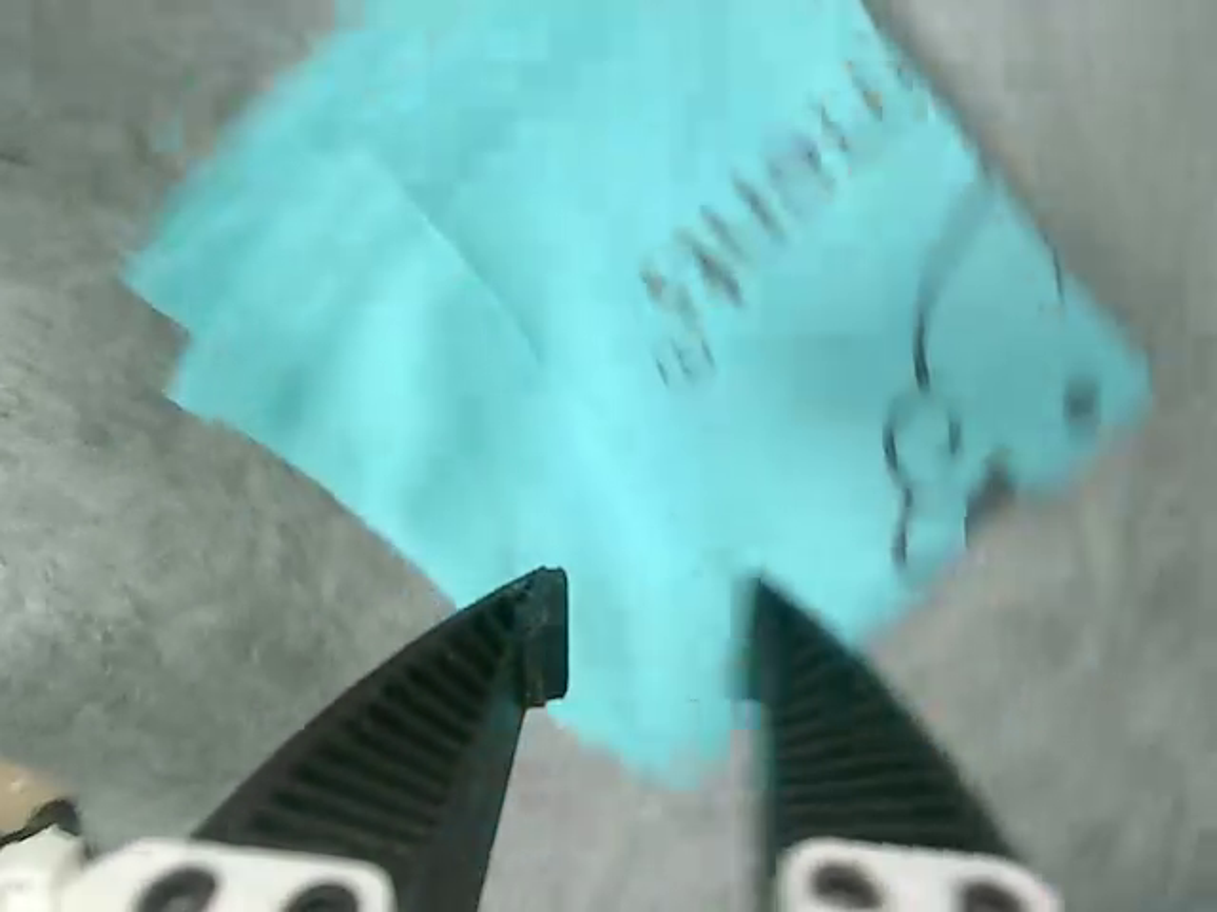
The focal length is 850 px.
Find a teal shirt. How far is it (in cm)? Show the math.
Location: (628, 342)
Endpoints: (370, 523), (913, 64)
Span in the image = √((913 - 370)² + (523 - 64)²) = 711 px
Actual span ≈ 16.1 cm
Depth = focal length × actual span / span in the image = 850 × 16.1 / 711 = 19.2 cm
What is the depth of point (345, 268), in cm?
19.2
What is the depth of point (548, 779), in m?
0.235
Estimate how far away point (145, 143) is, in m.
0.185
